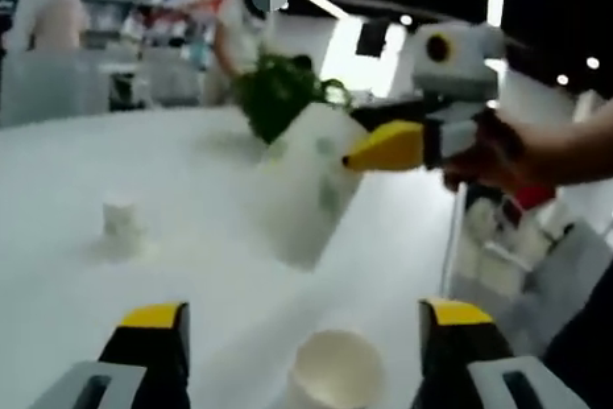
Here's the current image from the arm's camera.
To increase the gap between the open white paper cup @ (332, 372) and the small cup @ (120, 219) by moving only the open white paper cup @ (332, 372), do I sweep it right or left in the image? Right
If the lens is focused on the tilted white cup @ (309, 190), should I tell the photographer to turn the focus farther or nearer to sharpen the green plant? Farther
To make the small cup @ (120, 219)'s bounding box enclose the green plant as well, do you extend it on the left or right side? Right
